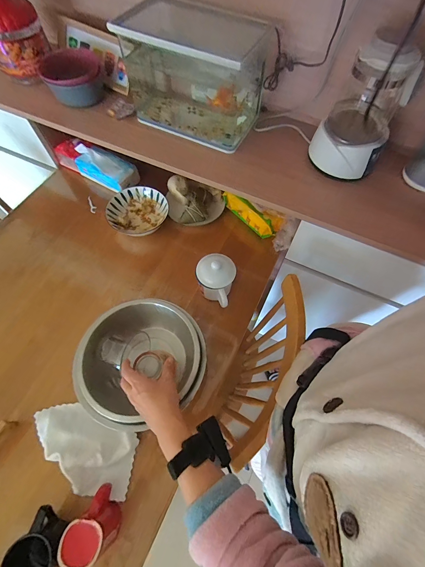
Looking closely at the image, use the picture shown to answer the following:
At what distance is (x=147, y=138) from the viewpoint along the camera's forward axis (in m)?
0.72

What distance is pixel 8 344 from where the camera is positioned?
26.52 inches

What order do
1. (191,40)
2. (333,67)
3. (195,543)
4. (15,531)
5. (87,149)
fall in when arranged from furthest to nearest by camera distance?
(87,149)
(191,40)
(333,67)
(15,531)
(195,543)

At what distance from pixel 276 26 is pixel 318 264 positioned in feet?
1.82

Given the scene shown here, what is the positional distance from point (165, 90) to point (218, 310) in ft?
2.13

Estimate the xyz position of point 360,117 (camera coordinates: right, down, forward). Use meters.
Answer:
(0.351, -0.387, 0.606)

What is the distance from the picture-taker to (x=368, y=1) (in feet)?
1.59

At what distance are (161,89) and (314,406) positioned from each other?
2.911 feet

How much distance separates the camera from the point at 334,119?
0.64m

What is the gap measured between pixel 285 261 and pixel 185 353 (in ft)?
1.30

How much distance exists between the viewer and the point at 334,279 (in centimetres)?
74.5

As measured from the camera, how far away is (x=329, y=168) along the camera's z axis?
62.6 centimetres

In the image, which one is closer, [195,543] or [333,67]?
[195,543]

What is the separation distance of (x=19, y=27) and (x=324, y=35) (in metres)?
0.80

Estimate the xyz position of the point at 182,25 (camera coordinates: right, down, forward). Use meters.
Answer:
(-0.072, -0.647, 0.685)

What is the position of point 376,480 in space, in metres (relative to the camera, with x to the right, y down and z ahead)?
(0.114, 0.136, 0.176)

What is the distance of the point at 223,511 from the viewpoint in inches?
12.00

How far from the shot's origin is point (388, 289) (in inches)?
26.87

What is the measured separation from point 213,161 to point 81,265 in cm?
45.6

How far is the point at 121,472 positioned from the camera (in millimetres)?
537

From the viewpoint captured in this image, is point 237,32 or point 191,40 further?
point 191,40

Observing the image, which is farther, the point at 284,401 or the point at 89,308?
the point at 89,308

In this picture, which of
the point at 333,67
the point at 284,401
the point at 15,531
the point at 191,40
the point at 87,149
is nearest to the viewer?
the point at 284,401
